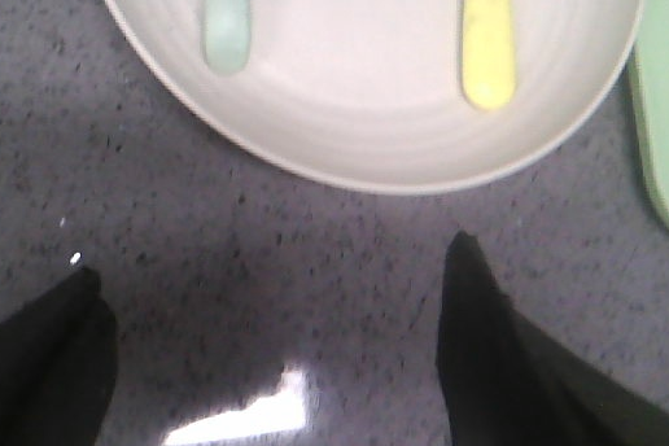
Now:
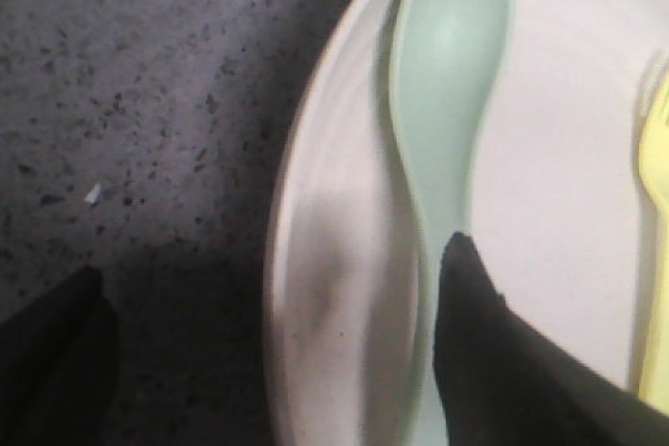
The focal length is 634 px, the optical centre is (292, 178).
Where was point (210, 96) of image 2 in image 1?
out of view
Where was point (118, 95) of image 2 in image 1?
out of view
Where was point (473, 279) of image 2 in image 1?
on the gripper
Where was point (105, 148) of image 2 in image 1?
out of view
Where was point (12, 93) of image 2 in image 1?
out of view
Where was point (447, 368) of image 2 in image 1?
on the gripper
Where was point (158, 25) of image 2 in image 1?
out of view
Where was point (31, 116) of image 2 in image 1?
out of view
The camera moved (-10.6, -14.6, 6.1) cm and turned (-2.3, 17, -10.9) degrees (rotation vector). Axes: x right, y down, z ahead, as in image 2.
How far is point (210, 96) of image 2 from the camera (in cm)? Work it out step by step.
Match in image 1: out of view, so can't triangulate
Estimated depth ≈ 15.4 cm
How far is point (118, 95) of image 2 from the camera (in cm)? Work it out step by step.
Match in image 1: out of view, so can't triangulate
Estimated depth ≈ 14.2 cm
